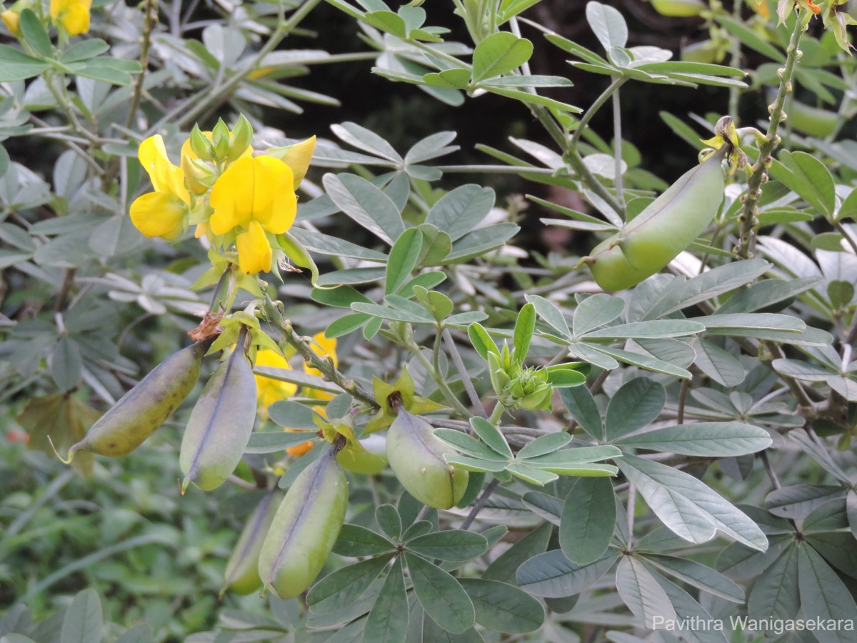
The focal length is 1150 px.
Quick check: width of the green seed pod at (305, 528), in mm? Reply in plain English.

Roughly 17 mm.

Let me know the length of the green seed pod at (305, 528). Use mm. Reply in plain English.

I'd put the green seed pod at (305, 528) at 41 mm.

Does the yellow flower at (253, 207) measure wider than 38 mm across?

No

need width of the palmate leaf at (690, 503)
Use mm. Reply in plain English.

Around 15 mm, I'd say.

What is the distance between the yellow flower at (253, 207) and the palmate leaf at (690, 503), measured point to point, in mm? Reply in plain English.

Close to 139 mm.

